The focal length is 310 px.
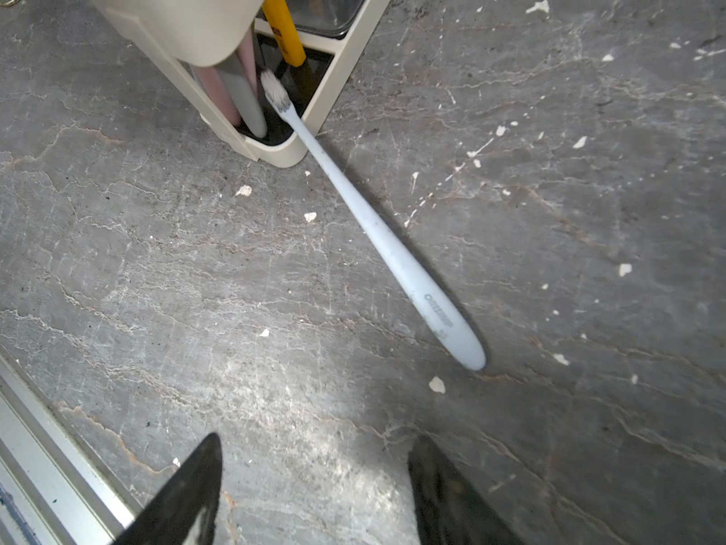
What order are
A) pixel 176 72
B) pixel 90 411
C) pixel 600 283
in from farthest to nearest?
pixel 90 411, pixel 600 283, pixel 176 72

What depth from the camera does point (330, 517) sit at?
15.4cm

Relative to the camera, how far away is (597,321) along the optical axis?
0.509ft

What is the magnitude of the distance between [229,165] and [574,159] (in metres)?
0.200

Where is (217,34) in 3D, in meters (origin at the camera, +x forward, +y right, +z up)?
(0.117, -0.060, 0.091)

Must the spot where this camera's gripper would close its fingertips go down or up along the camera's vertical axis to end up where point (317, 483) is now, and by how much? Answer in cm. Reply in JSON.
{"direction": "down", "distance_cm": 5.2}

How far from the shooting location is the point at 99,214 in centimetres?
21.3

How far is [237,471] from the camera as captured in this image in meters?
0.074

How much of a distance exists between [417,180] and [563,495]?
0.152 metres

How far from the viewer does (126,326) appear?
19.2 cm

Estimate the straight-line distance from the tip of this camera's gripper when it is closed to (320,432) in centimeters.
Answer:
7.5

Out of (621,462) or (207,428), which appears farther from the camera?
(207,428)

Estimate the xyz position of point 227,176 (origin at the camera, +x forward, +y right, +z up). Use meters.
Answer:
(0.200, -0.094, 0.062)

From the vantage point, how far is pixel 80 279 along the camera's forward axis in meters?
0.205

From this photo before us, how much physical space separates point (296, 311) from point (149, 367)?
0.355 ft

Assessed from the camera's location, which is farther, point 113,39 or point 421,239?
point 113,39

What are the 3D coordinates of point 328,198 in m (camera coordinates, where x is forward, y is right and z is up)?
(0.185, -0.022, 0.042)

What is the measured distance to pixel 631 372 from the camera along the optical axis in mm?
150

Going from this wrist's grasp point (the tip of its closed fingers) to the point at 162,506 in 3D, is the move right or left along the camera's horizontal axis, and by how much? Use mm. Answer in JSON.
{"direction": "left", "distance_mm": 27}

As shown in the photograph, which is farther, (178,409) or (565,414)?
(178,409)

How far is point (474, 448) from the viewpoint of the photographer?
0.152 metres

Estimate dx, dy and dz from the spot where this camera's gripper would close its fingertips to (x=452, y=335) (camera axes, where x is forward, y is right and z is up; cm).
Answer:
(6.4, 5.6, 2.2)

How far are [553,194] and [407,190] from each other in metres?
0.071

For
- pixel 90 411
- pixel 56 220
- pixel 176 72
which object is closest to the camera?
pixel 176 72

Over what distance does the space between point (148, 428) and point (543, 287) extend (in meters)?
0.238

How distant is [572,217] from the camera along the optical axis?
164 millimetres

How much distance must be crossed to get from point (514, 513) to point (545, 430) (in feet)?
0.119
